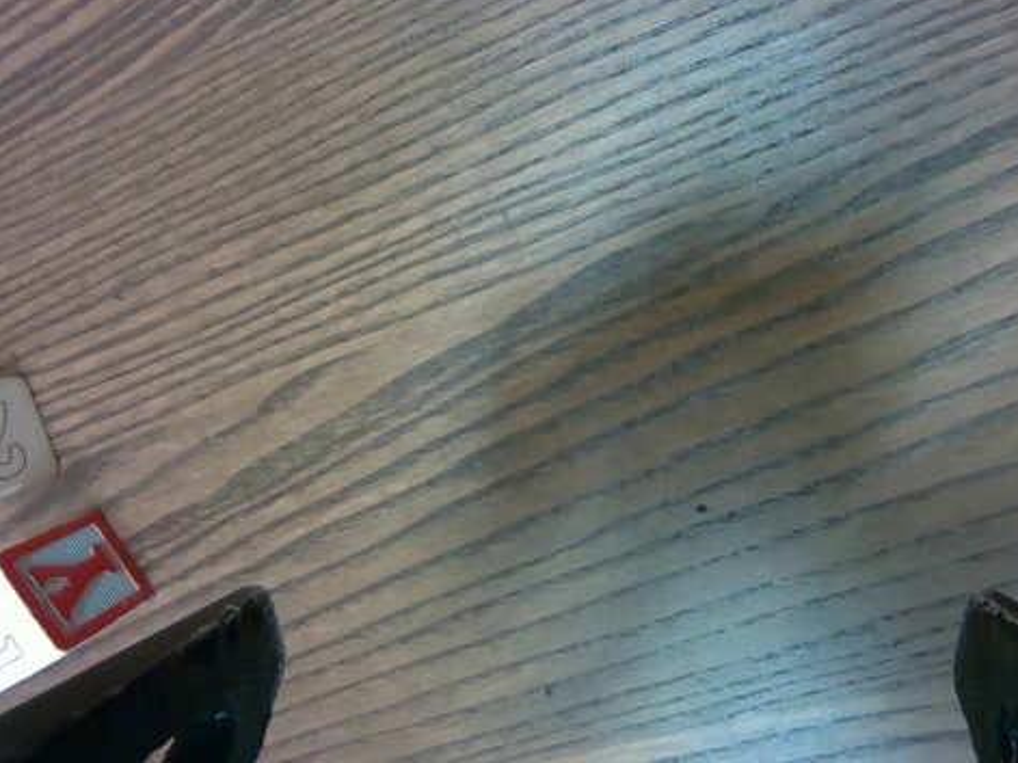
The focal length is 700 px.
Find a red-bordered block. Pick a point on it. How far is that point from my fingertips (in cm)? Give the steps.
Where the fingertips would meet: pixel (612, 628), depth ≈ 9.5 cm
Red-bordered block: pixel (81, 582), depth ≈ 18.2 cm
Forward = object depth - fingertip depth = 18.2 - 9.5 = 8.7 cm
Right of the fingertips ≈ -14.0 cm
Down from the fingertips ≈ 2.1 cm
Total distance = √(forward² + right² + down²) = √(8.7² + (-14.0)² + 2.1²) = 16.6 cm
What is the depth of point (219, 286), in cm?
17.6
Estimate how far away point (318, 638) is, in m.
0.192
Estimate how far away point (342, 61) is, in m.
0.160
